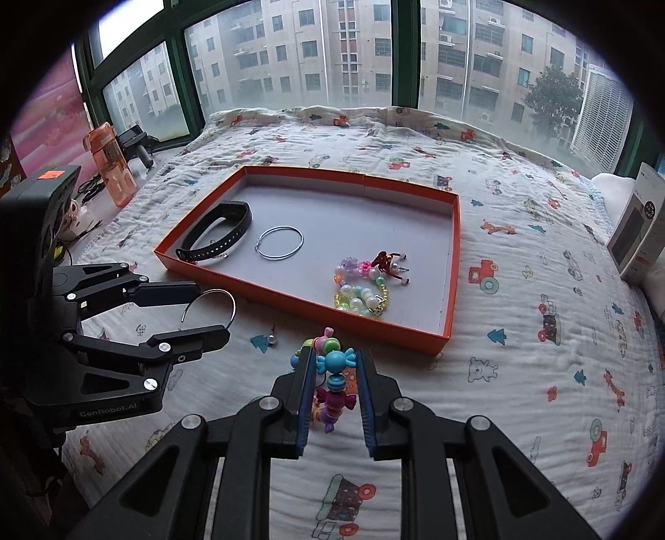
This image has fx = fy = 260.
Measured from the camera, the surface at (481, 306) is 203 millimetres away.
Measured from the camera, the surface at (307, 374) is 99 millimetres away.
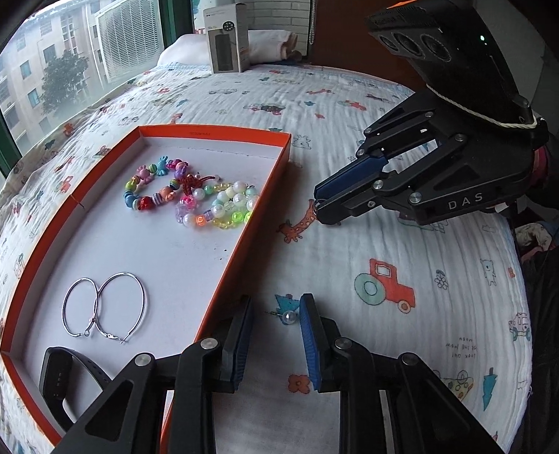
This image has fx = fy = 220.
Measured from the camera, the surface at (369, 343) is 113 millimetres away.
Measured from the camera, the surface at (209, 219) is 158 millimetres away.
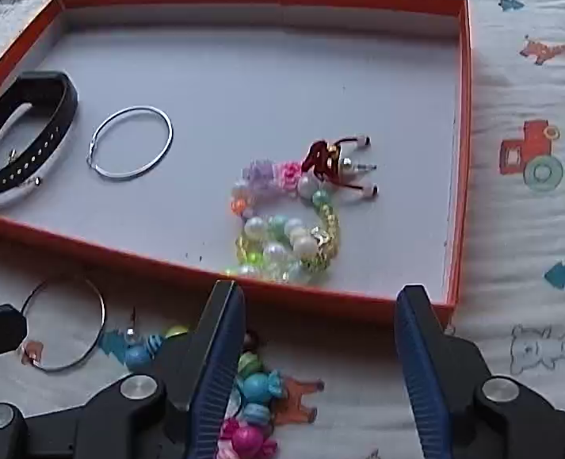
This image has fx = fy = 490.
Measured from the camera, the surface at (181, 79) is 284 millimetres away.
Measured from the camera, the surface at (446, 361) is 87 millimetres away.
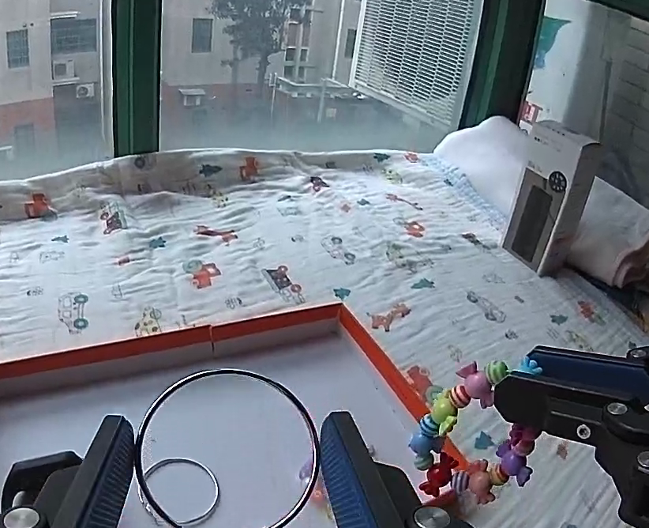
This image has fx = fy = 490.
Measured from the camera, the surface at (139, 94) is 522 millimetres away.
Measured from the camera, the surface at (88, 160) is 560 millimetres away.
